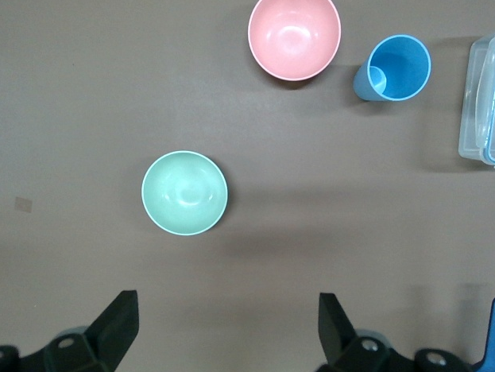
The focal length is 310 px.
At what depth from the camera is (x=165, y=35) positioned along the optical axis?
0.500 metres

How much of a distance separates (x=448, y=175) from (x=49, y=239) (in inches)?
28.10

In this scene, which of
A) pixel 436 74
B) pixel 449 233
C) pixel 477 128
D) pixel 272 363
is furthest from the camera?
pixel 272 363

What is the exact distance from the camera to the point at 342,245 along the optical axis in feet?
1.782

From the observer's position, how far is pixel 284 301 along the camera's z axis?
56.2cm

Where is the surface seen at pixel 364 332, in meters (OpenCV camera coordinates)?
(0.218, 0.274, 0.566)

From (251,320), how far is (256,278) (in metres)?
0.084

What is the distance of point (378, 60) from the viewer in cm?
46.9

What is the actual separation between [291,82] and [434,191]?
1.020 feet

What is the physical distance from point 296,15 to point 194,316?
0.543 metres

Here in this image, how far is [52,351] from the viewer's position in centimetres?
10.2

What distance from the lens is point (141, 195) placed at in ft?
1.776

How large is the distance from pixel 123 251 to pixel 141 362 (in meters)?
0.223

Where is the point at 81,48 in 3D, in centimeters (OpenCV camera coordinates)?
(-27.3, -22.6, 50.6)

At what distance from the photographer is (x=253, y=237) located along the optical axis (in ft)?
1.791

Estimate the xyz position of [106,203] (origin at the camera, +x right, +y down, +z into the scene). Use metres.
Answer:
(-0.250, 0.030, 0.544)

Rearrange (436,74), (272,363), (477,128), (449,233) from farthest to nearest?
(272,363), (449,233), (436,74), (477,128)

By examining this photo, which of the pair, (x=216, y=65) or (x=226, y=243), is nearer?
(x=216, y=65)

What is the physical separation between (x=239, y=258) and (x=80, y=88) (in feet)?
1.307

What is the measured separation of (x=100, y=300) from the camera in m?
0.571

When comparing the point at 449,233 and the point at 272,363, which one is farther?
the point at 272,363

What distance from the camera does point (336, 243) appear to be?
543 millimetres
